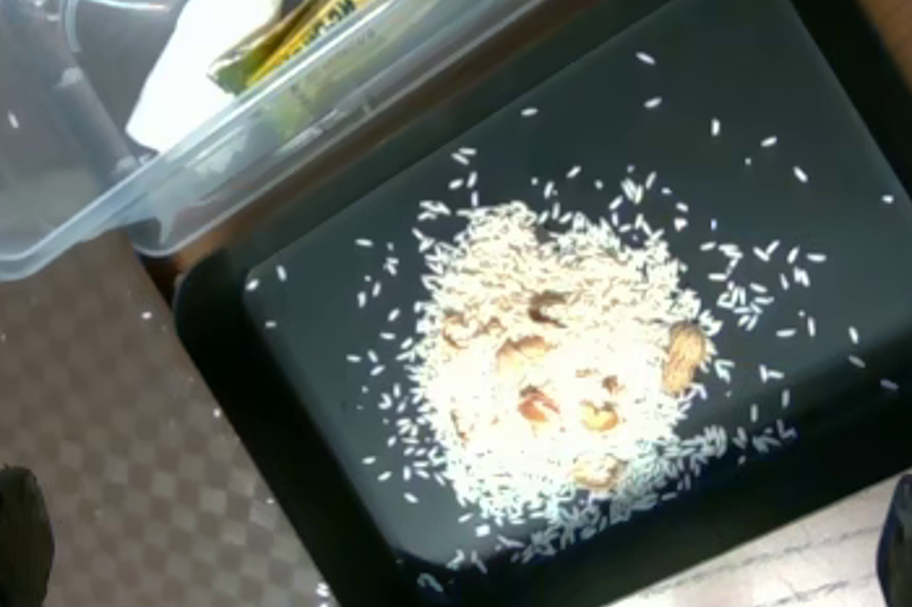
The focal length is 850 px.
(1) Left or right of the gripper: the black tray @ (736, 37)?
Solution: right
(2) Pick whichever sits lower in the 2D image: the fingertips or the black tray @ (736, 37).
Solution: the fingertips
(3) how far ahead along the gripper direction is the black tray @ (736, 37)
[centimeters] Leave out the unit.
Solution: 23.8
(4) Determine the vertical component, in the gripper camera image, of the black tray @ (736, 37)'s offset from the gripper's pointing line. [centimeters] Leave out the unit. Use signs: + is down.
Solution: -1.0
